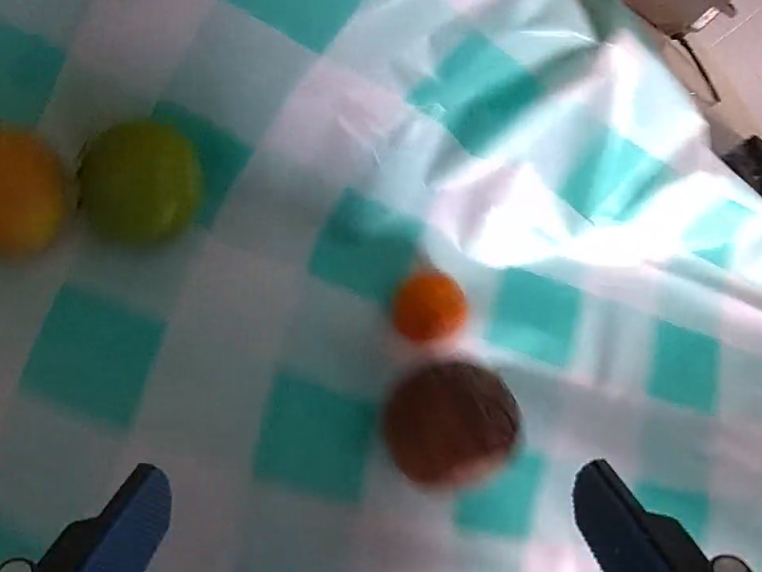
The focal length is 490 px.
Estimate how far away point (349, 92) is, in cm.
20.9
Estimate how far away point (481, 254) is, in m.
0.283
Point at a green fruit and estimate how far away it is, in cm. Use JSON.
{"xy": [142, 181], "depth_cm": 18.3}
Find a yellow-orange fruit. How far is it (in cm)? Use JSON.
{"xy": [5, 193], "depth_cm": 15.1}
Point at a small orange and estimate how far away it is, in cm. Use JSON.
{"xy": [430, 306], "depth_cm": 25.5}
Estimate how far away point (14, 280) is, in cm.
18.4
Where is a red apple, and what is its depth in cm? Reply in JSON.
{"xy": [450, 433], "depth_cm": 20.9}
